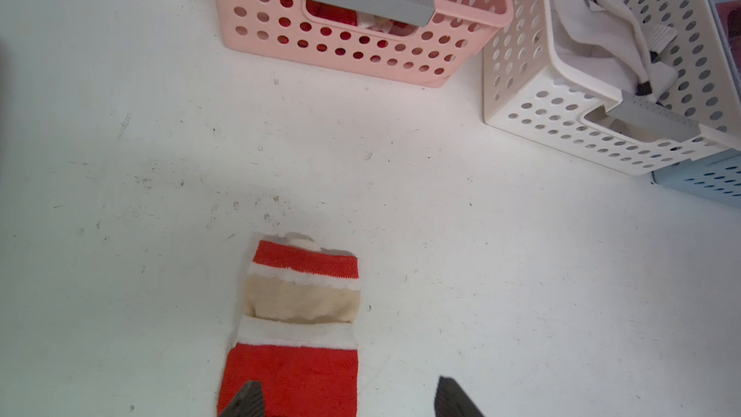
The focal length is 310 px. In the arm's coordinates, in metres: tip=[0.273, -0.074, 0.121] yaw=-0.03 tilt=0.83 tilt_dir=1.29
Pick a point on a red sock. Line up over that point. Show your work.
Red sock: at (297, 368)
Going straight down, the gripper lands at: (307, 364)
Error right in the image ≈ -0.006 m
Error up in the image ≈ -0.001 m
Image right, in the arm's axes = (cos(yaw), sin(yaw)) = (cos(-0.03), sin(-0.03)) = (1.000, -0.030)
Image up, in the arm's axes = (-sin(yaw), cos(yaw)) = (0.030, 1.000)
Move = error right · image right + error up · image up = -0.006 · (1.000, -0.030) + (-0.001) · (0.030, 1.000) = (-0.006, -0.001) m
Goal = tip + move = (0.273, -0.074) + (-0.006, -0.001) = (0.267, -0.075) m
Distance to move = √((-0.006)² + (-0.001)²) = 0.006 m
Lined up to begin with (within 0.02 m)? 0.006 < 0.02, so yes
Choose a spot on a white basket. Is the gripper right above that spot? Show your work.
White basket: at (537, 130)
Going straight down, the gripper lands at: (307, 364)
Error right in the image ≈ 0.203 m
Error up in the image ≈ 0.182 m
Image right, in the arm's axes = (cos(yaw), sin(yaw)) = (cos(-0.03), sin(-0.03)) = (1.000, -0.030)
Image up, in the arm's axes = (-sin(yaw), cos(yaw)) = (0.030, 1.000)
Move = error right · image right + error up · image up = 0.203 · (1.000, -0.030) + 0.182 · (0.030, 1.000) = (0.208, 0.176) m
Goal = tip + move = (0.273, -0.074) + (0.208, 0.176) = (0.481, 0.102) m
Distance to move = √(0.208² + 0.176²) = 0.272 m
Lined up (within 0.02 m)? 0.272 ≥ 0.02, so no
